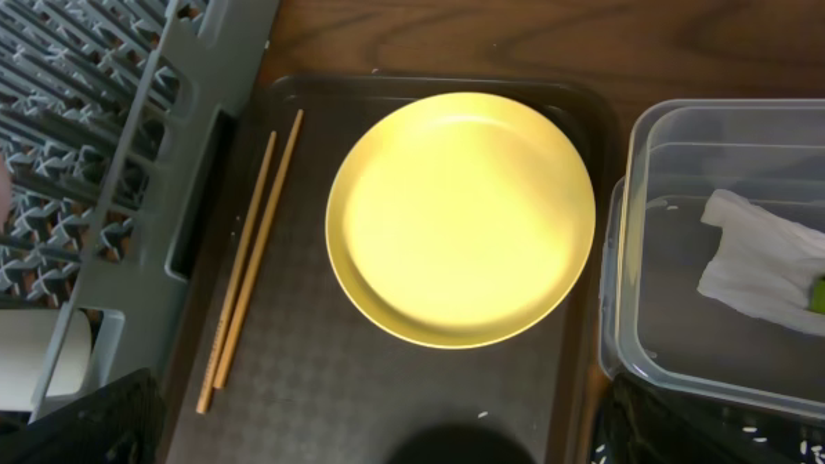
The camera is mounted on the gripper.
the dark brown serving tray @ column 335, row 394 horizontal side vs hand: left
the white napkin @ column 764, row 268 lateral offset from jaws: right by 21.7 centimeters
the white napkin offset from the gripper tips along pointing direction: 15.2 centimeters
forward distance from fingertips along the tool axis to the dark brown serving tray: 17.9 centimeters
